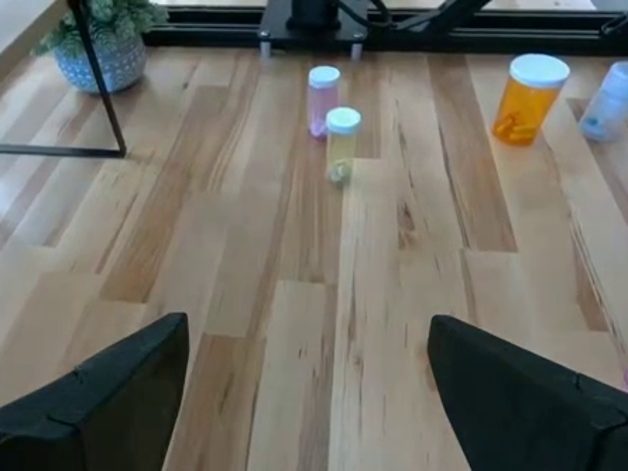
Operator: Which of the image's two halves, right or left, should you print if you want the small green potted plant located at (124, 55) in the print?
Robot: Left
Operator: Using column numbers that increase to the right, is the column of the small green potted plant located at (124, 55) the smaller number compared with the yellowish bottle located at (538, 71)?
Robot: Yes
